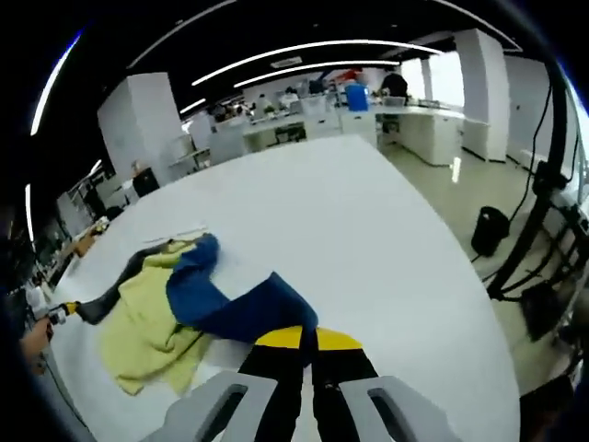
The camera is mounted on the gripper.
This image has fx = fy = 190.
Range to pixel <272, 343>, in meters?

approximately 0.085 m

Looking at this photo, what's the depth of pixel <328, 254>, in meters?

approximately 0.273 m

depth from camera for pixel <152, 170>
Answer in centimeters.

approximately 205.3 cm

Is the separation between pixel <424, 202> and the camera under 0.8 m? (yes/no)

yes

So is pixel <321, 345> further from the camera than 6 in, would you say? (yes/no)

no

